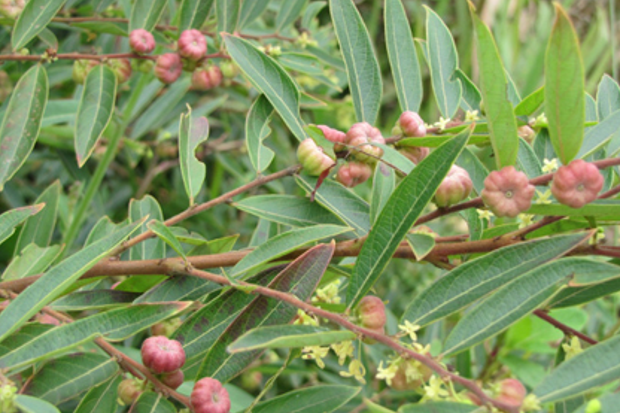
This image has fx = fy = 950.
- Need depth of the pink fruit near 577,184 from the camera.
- I'd estimate 0.234m.
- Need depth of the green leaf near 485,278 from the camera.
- I'd estimate 0.250m.
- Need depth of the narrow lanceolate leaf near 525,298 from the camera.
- I'd estimate 0.239m.
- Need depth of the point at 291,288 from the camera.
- I'd estimate 0.259m.
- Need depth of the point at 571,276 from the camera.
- I'd estimate 0.238m.
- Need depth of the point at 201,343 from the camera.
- I'd estimate 0.273m.
